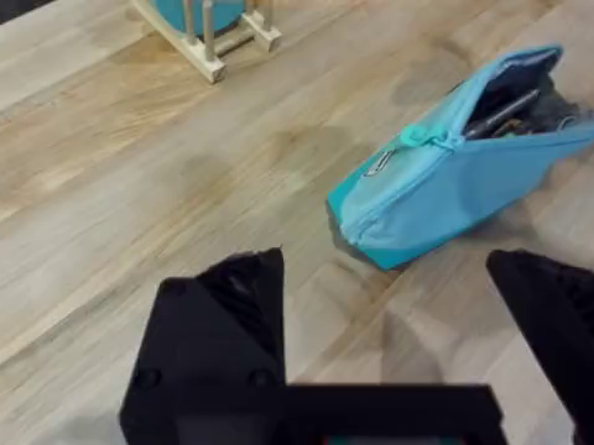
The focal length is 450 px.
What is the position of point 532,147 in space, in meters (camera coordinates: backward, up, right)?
(-0.311, 0.051, 0.160)

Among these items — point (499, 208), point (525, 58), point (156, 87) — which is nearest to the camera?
point (525, 58)

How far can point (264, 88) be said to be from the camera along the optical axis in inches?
16.29

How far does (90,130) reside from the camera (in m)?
0.369

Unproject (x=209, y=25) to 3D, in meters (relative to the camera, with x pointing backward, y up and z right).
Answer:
(-0.362, 0.159, -0.070)

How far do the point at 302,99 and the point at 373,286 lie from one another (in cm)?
18.3

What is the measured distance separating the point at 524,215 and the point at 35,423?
398 millimetres

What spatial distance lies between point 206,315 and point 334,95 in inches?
12.96

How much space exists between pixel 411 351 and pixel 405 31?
1.067 feet

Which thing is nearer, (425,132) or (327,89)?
(425,132)

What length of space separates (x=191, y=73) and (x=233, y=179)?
0.117 metres

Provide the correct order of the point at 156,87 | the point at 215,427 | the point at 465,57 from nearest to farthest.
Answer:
the point at 215,427 < the point at 156,87 < the point at 465,57

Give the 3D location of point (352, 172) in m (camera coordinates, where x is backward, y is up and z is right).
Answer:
(-0.388, 0.043, 0.047)

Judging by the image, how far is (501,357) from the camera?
0.336 meters

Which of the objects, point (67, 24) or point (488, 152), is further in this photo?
point (67, 24)

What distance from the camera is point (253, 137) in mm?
389

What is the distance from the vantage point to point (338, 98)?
0.421 m

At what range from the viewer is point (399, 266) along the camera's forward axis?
0.355m

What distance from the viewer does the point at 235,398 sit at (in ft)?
0.328

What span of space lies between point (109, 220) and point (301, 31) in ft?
0.866

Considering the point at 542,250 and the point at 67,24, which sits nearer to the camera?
the point at 542,250

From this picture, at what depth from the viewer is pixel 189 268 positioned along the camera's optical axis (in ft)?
1.084

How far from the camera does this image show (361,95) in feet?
1.398
